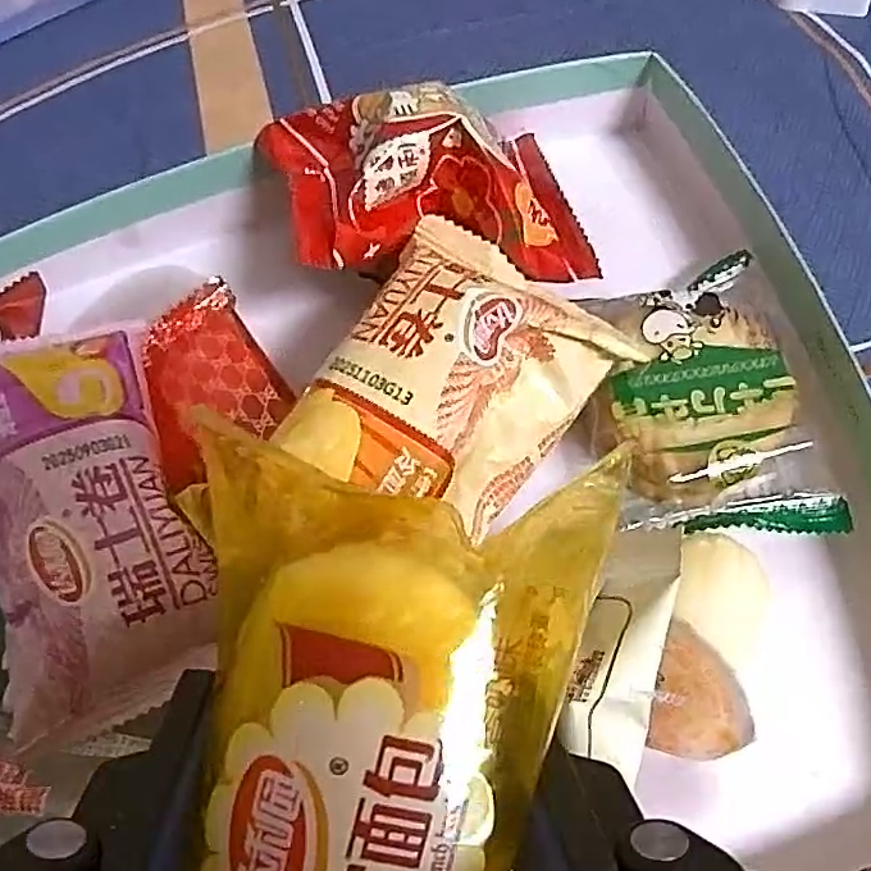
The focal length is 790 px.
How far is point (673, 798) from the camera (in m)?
0.152
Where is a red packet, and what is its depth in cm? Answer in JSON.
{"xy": [411, 185], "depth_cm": 17.1}
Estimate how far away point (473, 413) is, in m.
0.151
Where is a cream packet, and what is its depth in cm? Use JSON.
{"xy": [463, 364], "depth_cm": 15.1}
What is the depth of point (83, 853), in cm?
7.4
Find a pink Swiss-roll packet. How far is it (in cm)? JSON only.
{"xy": [91, 505], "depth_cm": 15.3}
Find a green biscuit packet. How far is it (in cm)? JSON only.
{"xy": [712, 415], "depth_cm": 16.0}
